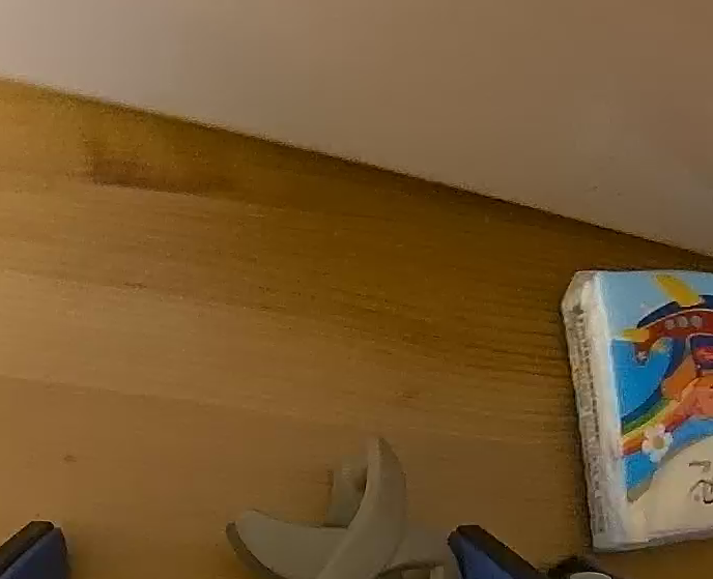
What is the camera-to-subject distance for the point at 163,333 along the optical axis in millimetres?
185

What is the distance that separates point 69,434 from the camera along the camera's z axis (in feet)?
0.557

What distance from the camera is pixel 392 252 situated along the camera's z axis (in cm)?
20.3

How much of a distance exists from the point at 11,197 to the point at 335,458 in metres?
0.108

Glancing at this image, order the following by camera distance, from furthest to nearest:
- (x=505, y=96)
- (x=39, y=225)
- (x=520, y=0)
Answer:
1. (x=39, y=225)
2. (x=505, y=96)
3. (x=520, y=0)

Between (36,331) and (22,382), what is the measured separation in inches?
0.53

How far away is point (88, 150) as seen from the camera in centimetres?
19.7

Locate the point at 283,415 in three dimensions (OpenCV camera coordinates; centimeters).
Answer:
(-1.7, 3.0, 18.2)

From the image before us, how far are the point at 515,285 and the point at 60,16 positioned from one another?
5.21 inches

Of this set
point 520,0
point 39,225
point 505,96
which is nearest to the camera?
point 520,0

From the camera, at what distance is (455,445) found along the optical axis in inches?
7.39

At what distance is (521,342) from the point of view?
7.92 inches

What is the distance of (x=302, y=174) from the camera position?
0.673ft

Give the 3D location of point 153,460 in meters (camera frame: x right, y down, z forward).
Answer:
(-0.047, 0.039, 0.172)

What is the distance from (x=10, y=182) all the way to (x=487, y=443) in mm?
142

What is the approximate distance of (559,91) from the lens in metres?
0.140

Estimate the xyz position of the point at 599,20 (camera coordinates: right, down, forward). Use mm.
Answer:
(41, -45, 118)

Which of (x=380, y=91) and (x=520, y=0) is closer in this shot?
(x=520, y=0)

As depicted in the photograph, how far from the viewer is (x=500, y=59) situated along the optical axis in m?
0.134

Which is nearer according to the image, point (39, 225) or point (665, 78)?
point (665, 78)

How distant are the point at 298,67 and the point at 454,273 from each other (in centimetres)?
7.9

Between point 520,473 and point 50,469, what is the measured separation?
11.5 cm
